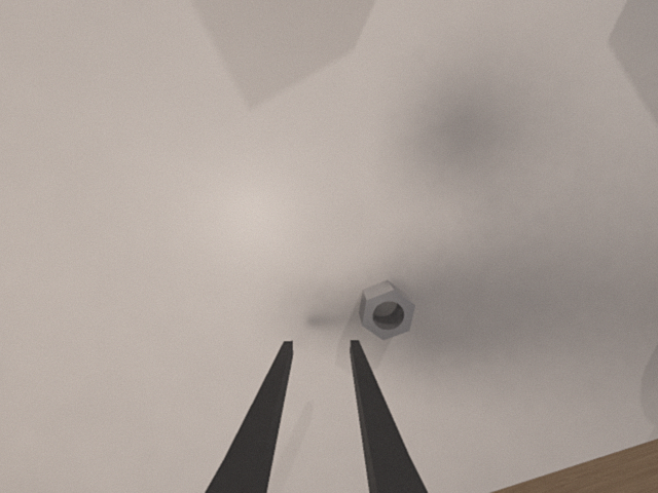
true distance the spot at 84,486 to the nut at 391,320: 0.249 meters.
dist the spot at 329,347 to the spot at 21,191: 0.182 meters.
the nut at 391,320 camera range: 0.132 meters.
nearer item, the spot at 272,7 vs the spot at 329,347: The spot at 272,7.
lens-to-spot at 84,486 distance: 0.169 meters.
